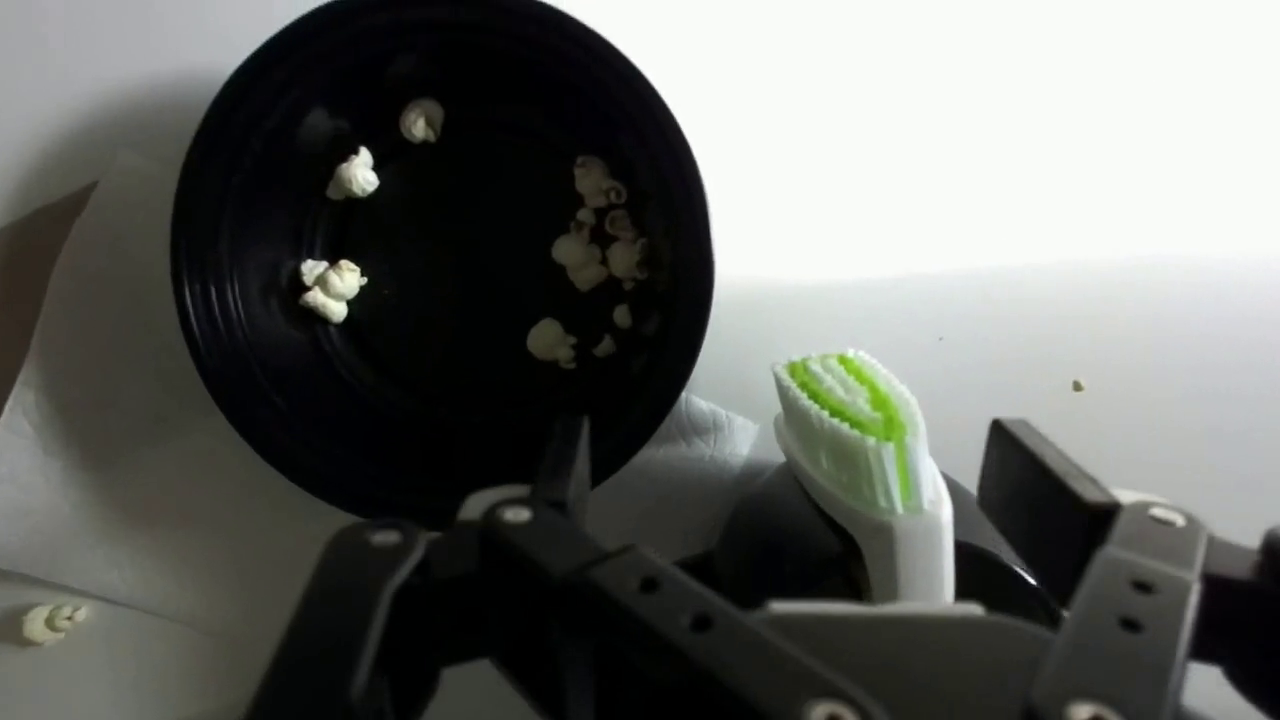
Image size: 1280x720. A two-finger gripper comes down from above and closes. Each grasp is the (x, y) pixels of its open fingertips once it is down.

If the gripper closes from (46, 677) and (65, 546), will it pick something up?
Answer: No

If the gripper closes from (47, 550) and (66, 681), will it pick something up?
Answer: No

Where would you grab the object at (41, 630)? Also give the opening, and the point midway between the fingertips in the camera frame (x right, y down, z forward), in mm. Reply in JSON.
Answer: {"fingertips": [[20, 640], [97, 595]], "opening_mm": 40, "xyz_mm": [-249, 108, 311]}

